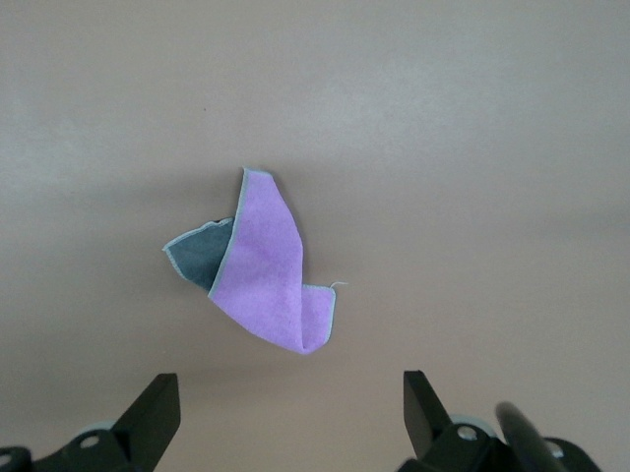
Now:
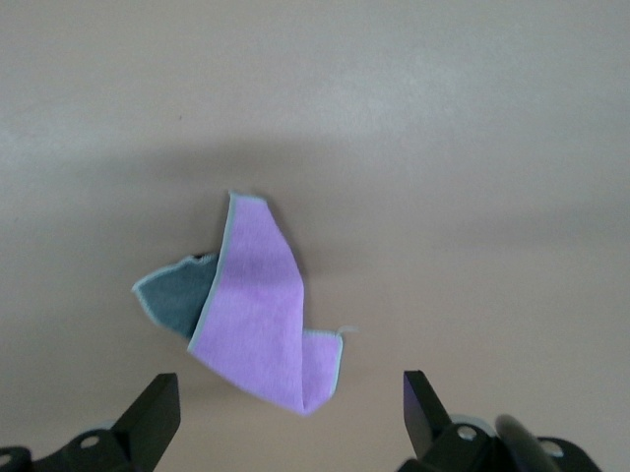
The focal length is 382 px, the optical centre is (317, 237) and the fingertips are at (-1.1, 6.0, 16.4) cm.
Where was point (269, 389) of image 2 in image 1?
[274, 332]
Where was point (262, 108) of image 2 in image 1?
[269, 102]
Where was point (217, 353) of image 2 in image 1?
[231, 301]
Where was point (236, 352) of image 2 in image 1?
[247, 301]
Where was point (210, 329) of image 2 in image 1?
[226, 280]
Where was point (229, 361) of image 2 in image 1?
[242, 308]
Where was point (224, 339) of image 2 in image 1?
[238, 290]
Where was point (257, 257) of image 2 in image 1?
[265, 219]
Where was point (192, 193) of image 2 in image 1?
[213, 169]
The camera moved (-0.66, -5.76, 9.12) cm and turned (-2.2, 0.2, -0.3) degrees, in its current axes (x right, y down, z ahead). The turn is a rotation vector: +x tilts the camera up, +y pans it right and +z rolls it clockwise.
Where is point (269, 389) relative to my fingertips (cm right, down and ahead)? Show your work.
Same point in image 1: (274, 332)
Lens distortion: small
Without the rotation = (274, 332) rotated by (2.2, -0.2, 0.3) degrees = (273, 316)
Parallax in y = 316 − 389 = -73 px
Pixels from centre = 316 − 237 = 79 px
Depth = (focal length × move down − pixels from centre × move ahead) ÷ parallax = (382 × (-5.76) − 79 × 9.12) ÷ (-73) = (-2200.32 − 720.48) ÷ (-73) = -2920.8 ÷ (-73) = 40.0 cm
Right of the camera ≈ -5.1 cm
Down from the camera ≈ 16.1 cm
From the fingertips = (right, down, depth) − fingertips = (-5.1, 16.1, 40.0) − (-1.1, 6.0, 16.4) = (-4.0, 10.1, 23.6) cm
If I closed now, would that point be between the fingertips? no
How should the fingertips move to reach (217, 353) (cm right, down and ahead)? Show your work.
Same point in image 1: (231, 301)
Lens distortion: small
Without the rotation = (231, 301) rotated by (2.2, -0.2, 0.3) degrees = (230, 286)
Parallax in y = 286 − 353 = -67 px
Pixels from centre = 286 − 237 = 49 px
Depth = (focal length × move down − pixels from centre × move ahead) ÷ parallax = (382 × (-5.76) − 49 × 9.12) ÷ (-67) = (-2200.32 − 446.88) ÷ (-67) = -2647.2 ÷ (-67) = 39.5 cm
Right of the camera ≈ -10.5 cm
Down from the camera ≈ 12.1 cm
From the fingertips = (right, down, depth) − fingertips = (-10.5, 12.1, 39.5) − (-1.1, 6.0, 16.4) = (-9.4, 6.1, 23.1) cm
If I closed now, would that point be between the fingertips? no
